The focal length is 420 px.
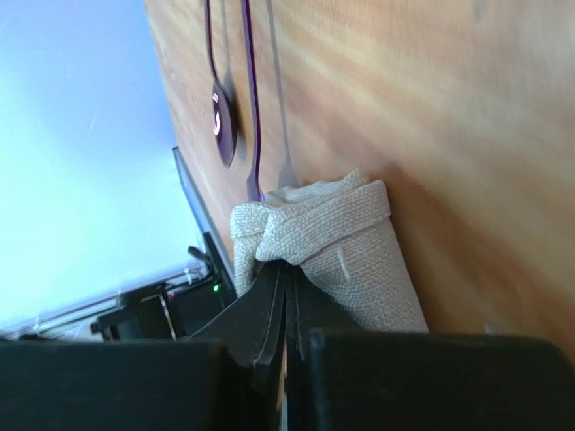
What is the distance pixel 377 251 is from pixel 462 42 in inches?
2.17

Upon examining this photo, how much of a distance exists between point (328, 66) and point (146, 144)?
612 millimetres

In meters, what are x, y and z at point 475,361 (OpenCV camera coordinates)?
(0.015, 0.011, 0.033)

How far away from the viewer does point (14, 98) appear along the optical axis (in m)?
0.578

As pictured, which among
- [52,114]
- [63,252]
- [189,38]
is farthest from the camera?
[63,252]

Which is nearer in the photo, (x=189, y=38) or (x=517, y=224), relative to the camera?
(x=517, y=224)

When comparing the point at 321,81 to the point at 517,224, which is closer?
the point at 517,224

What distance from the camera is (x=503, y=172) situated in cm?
7.5

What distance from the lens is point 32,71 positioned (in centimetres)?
56.6

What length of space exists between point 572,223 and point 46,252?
83.0 cm

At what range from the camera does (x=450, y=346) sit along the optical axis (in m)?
0.034

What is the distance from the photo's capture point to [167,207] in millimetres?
767

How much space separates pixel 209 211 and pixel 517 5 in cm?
48.9

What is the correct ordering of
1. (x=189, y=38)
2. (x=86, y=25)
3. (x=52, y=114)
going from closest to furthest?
1. (x=189, y=38)
2. (x=86, y=25)
3. (x=52, y=114)

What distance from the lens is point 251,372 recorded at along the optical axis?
4.4cm

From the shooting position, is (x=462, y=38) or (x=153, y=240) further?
(x=153, y=240)

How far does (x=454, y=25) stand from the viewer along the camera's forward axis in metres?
0.076

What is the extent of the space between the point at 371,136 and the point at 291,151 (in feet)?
0.221

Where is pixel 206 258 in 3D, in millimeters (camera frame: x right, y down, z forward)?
(-111, 60, 580)

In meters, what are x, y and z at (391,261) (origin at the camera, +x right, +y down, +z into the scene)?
(0.028, 0.012, 0.112)

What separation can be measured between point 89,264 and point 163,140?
292mm

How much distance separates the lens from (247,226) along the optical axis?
13.3 centimetres

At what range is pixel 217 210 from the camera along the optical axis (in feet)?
1.469
